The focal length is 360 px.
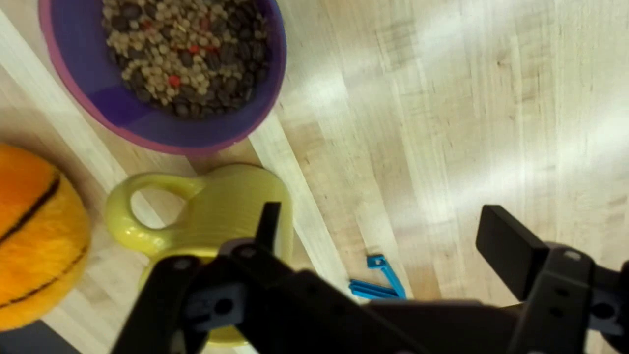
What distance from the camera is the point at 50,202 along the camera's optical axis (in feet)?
0.831

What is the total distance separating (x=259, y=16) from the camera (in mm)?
197

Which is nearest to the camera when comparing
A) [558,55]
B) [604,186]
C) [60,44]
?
[60,44]

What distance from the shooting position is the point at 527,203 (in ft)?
0.957

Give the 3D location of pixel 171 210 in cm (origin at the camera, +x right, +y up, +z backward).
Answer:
(-12.2, -2.7, -30.6)

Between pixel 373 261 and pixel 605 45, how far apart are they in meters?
0.227

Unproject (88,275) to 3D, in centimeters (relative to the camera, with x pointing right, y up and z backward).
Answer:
(-22.4, -9.6, -35.6)

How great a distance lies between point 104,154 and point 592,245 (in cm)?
41.2

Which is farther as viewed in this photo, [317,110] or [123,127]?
[317,110]

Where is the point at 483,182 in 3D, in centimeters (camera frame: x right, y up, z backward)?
(13.1, -0.3, -28.2)

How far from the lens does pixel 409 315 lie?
0.295 ft

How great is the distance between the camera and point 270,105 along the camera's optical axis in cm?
20.0

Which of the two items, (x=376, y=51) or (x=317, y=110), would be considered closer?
(x=376, y=51)

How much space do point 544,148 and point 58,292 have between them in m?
0.377

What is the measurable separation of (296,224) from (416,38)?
0.173 metres

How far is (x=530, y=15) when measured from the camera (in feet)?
0.717

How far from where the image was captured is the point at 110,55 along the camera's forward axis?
0.692 feet

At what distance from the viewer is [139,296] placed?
9.3 centimetres

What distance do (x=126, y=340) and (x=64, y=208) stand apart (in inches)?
9.07

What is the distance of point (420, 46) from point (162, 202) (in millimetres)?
232

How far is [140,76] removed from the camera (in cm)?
21.4

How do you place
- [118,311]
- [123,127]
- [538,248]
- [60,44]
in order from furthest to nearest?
1. [118,311]
2. [123,127]
3. [60,44]
4. [538,248]
